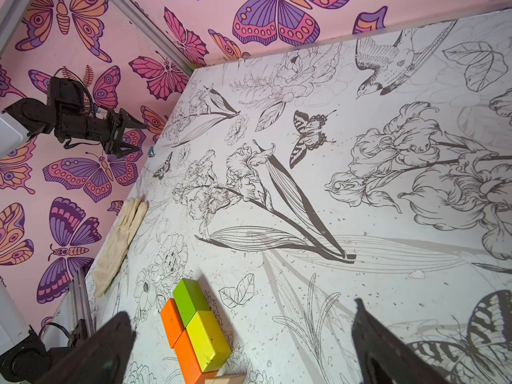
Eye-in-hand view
side offset from the fingertips to the green block at (186,294) - 80 mm left
side offset from the fingertips to the yellow brick at (211,347) - 36 mm left
Image vertical correction to aim the jaws at the yellow brick at (211,347) - down
forward gripper travel left to the green block at (186,294) - 175 mm
